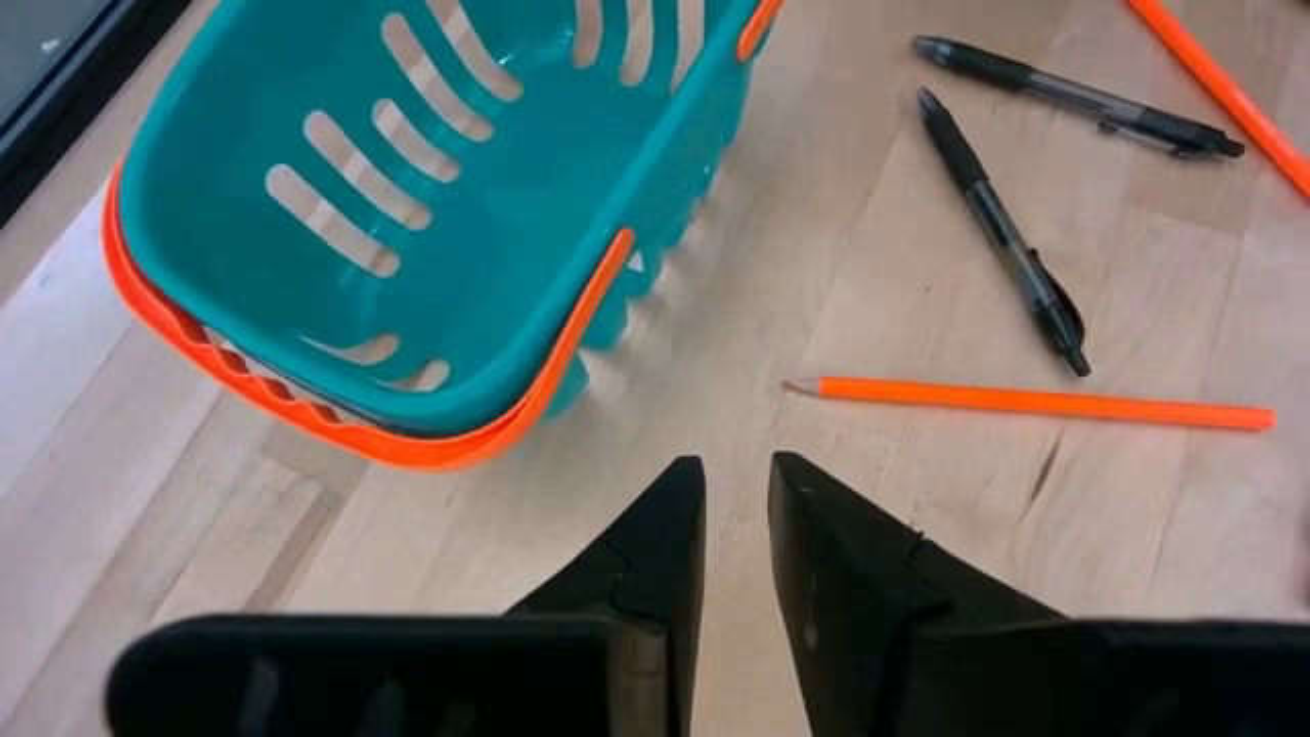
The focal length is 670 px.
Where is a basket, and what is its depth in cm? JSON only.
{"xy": [383, 197], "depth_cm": 29.4}
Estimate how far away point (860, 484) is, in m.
0.25
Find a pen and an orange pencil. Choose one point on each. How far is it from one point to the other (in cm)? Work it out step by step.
Pen: pixel (1049, 304), depth ≈ 25.5 cm
Orange pencil: pixel (870, 389), depth ≈ 25.5 cm
Offset across the image ≈ 7.7 cm
Depth offset = 25.5 − 25.5 = 0.0 cm
Distance = √(offset across the image² + depth offset²) = √(7.7² + 0.0²) = 7.7 cm
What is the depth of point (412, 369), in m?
0.28
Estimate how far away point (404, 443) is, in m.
0.18
